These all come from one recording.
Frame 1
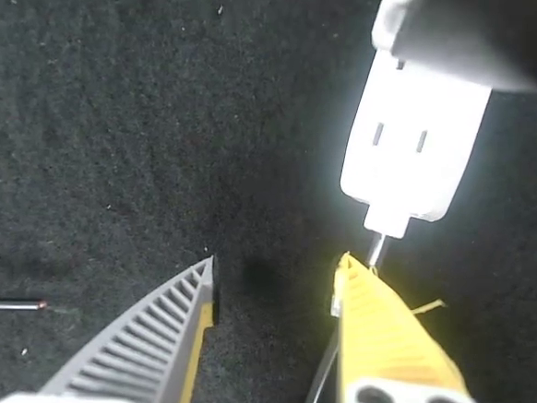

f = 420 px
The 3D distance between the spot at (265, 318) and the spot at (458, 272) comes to 6 cm.
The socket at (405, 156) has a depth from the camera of 12 cm.
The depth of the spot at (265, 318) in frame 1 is 13 cm.
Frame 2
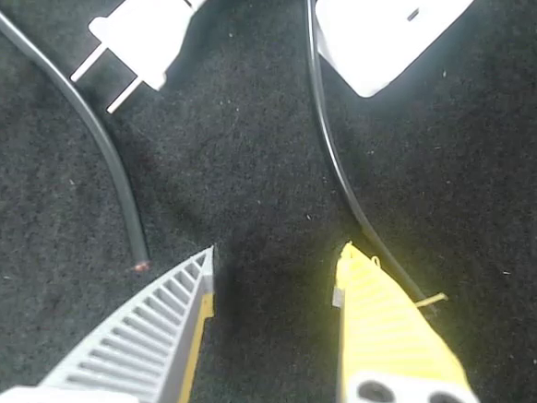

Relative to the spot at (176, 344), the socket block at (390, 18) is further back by 3 cm.
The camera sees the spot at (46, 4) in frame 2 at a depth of 13 cm.
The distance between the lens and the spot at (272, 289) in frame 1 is 13 cm.
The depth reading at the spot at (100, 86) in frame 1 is 13 cm.
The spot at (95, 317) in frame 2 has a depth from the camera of 13 cm.
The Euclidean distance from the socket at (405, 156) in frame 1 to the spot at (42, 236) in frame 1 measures 11 cm.
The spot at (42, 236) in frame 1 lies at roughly 13 cm from the camera.
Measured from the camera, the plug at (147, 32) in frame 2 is 11 cm away.
